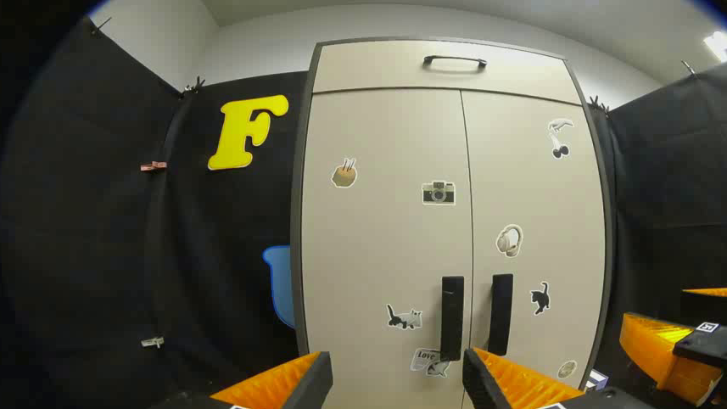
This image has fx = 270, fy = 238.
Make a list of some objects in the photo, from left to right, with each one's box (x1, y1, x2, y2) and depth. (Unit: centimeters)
1. black curtain: [162, 71, 306, 385], 75.4 cm
2. yellow letter F: [208, 95, 288, 171], 77.2 cm
3. blue plastic object: [262, 245, 295, 328], 76.2 cm

